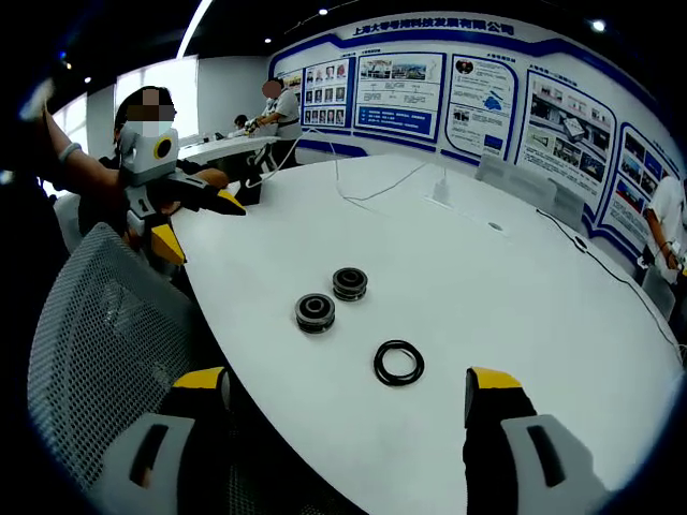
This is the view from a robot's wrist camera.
* **3D dist the spot at (338, 427) to the spot at (238, 112):** 16 feet
* **3D dist the spot at (332, 159) to the spot at (234, 90):** 9 feet
* **3D dist the spot at (366, 268) to the spot at (325, 101):** 11 feet
* **the spot at (332, 159) rearward offset from the spot at (338, 427):** 10 feet
* **the spot at (435, 174) camera range:** 3 feet
* **depth at the spot at (234, 90):** 10 feet
* **farther item, the spot at (325, 101) vs the spot at (366, 268):** The spot at (325, 101)
* **the spot at (238, 112) camera depth:** 11 feet
